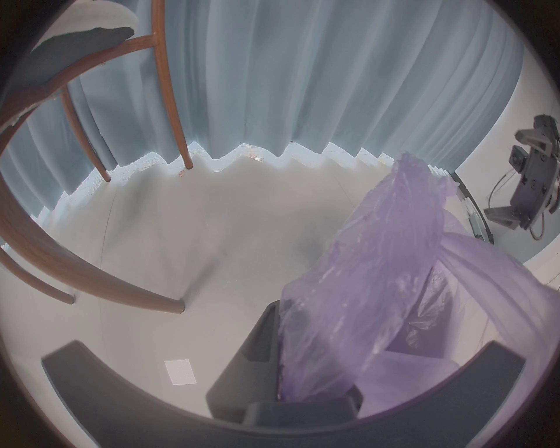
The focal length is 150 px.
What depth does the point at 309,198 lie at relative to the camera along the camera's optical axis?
47.1cm

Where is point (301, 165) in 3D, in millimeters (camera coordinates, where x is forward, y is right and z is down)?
(544, 82, -222)

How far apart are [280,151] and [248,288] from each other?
0.432 meters

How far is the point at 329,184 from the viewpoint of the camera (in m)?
0.524

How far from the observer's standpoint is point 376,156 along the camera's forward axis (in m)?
0.674

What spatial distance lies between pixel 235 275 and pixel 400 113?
0.894m

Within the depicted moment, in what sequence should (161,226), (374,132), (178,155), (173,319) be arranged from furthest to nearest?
1. (374,132)
2. (178,155)
3. (161,226)
4. (173,319)

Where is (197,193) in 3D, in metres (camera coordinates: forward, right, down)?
(0.398, -0.237, -0.089)

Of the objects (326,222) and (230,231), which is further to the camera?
(326,222)

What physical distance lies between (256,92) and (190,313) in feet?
1.887

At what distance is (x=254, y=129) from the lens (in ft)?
1.471

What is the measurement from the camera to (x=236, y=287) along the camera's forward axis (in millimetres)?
307

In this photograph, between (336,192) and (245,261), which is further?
(336,192)

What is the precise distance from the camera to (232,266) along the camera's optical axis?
12.88 inches

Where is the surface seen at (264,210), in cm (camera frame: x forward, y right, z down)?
(41.7, -4.2, -3.9)

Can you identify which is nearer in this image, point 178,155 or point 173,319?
point 173,319

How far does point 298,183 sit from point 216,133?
0.297 meters

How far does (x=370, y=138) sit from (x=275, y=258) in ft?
2.411

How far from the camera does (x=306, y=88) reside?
36.9cm

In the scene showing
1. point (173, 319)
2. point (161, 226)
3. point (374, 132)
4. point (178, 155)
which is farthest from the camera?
point (374, 132)

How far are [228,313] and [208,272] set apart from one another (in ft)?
0.325

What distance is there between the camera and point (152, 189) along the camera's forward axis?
37.1 centimetres

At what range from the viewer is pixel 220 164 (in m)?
0.467
